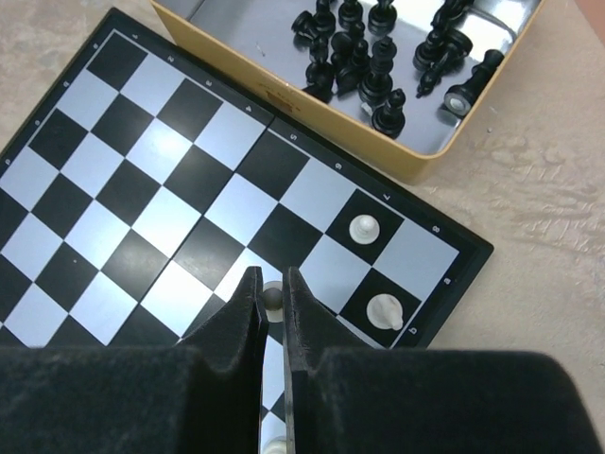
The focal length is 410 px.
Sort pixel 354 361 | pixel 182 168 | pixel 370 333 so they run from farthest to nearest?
pixel 182 168
pixel 370 333
pixel 354 361

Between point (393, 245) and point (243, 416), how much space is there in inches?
7.10

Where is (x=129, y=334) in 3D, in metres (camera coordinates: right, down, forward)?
(-0.100, 0.062, 0.229)

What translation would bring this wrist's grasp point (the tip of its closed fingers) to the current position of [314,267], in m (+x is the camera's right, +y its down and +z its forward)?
(0.017, 0.004, 0.077)

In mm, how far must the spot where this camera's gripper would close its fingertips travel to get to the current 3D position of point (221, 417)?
99

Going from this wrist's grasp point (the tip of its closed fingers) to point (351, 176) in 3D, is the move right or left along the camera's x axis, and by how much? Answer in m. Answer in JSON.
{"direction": "right", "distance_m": 0.038}

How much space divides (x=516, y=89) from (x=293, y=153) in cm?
13.7

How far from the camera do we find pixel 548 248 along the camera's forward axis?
23.3 centimetres

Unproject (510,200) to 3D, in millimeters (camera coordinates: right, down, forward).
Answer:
(118, -15, 239)

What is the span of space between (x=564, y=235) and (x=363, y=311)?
120 mm

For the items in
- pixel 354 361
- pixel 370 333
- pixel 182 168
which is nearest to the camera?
pixel 354 361

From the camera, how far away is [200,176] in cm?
24.1

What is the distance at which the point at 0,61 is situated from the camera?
28.7cm

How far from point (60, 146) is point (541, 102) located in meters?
0.29

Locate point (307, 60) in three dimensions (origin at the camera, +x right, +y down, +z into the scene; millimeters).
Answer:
(3, -105, 261)

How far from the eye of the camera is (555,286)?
23.0 centimetres

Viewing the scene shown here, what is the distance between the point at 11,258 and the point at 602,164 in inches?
13.89

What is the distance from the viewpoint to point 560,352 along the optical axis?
0.735ft

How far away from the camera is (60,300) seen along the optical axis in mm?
236

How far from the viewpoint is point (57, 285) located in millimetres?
237

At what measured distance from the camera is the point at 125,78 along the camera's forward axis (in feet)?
0.84

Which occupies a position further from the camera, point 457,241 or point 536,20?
point 536,20

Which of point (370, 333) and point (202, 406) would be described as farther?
point (370, 333)

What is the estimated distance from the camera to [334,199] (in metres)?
0.23

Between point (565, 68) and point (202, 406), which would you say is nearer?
point (202, 406)

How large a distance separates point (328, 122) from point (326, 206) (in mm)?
46

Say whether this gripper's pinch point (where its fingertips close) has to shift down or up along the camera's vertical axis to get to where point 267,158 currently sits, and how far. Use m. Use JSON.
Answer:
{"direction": "up", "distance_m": 0.057}
